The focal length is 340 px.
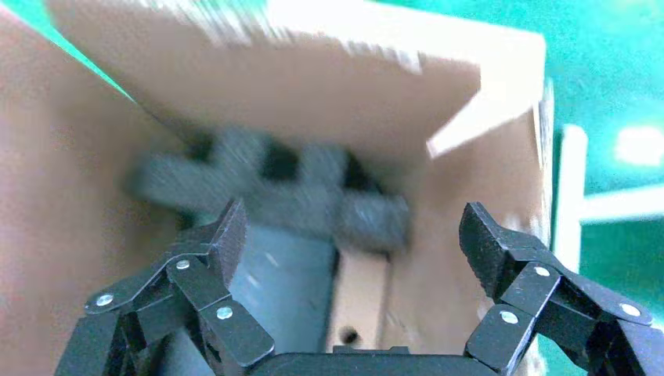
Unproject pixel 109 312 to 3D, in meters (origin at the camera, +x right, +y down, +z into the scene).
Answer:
(-0.056, 0.030, 0.084)

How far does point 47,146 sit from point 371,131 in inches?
8.64

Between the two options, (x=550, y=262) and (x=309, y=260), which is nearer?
(x=550, y=262)

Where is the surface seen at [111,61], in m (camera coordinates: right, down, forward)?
(-0.156, -0.091, 0.237)

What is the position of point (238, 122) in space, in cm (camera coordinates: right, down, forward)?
(-8.1, -5.9, 29.0)

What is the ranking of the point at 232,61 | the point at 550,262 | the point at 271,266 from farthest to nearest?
1. the point at 271,266
2. the point at 232,61
3. the point at 550,262

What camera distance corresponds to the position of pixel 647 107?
0.382 metres

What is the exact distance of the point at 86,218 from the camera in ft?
0.838

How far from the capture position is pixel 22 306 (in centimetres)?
21.6

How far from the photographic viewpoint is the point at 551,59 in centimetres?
38.2

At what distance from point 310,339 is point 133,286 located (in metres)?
0.304

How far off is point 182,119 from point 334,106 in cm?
14.8

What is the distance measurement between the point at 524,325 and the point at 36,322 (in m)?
0.292

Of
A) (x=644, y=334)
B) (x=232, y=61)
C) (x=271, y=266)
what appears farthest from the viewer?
(x=271, y=266)

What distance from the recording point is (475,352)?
71mm

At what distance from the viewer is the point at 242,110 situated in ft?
0.890

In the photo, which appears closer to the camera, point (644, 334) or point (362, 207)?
point (644, 334)

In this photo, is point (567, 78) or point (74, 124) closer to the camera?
point (74, 124)

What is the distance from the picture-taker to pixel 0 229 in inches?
7.75

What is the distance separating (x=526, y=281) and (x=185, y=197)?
0.845ft

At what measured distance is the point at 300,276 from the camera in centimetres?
36.9

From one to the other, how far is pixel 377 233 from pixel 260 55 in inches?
6.31

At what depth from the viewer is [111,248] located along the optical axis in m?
0.285
